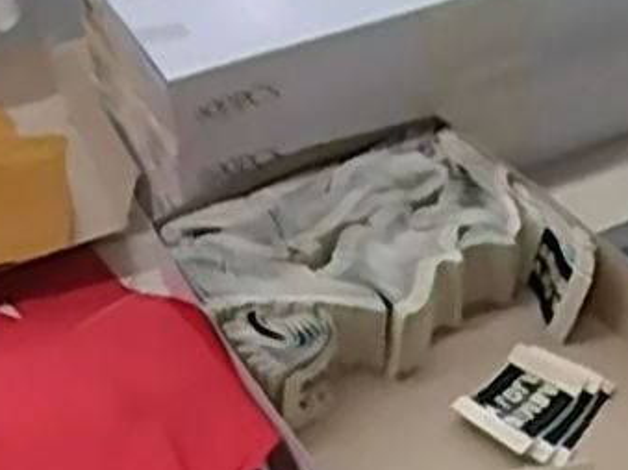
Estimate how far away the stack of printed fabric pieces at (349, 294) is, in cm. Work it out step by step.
Edges: (219, 330), (568, 214)
True span ~ 16.6 cm
Span in pixels = sqrt((568 - 219)**2 + (330 - 214)**2) = 368 px
Focal length ~ 1240 px
Distance from the camera = focal length * true span / span in pixels = 1240 * 16.6 / 368 = 55.9 cm
